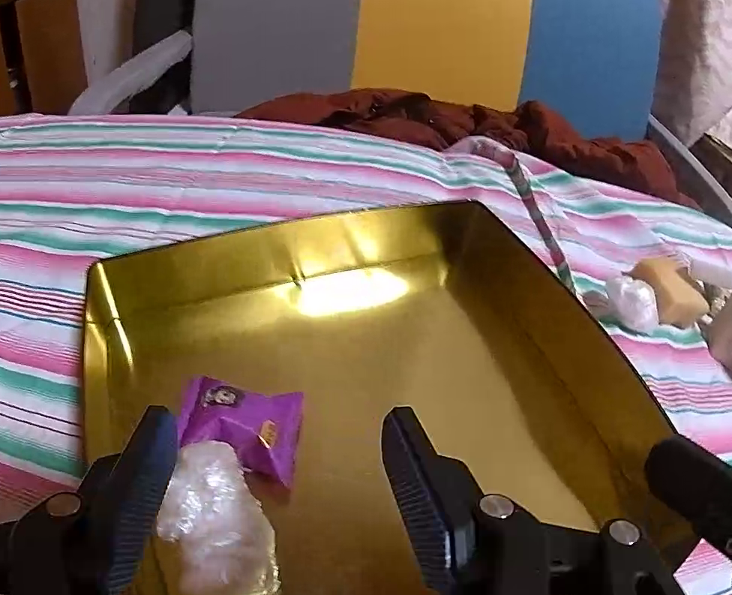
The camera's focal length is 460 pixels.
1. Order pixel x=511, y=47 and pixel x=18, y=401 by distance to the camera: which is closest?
pixel x=18, y=401
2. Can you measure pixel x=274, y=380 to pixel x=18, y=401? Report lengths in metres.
0.159 metres
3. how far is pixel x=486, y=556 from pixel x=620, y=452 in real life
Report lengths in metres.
0.224 metres
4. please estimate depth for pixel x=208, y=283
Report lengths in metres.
0.283 metres
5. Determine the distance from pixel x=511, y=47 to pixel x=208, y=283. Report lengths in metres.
0.912 metres
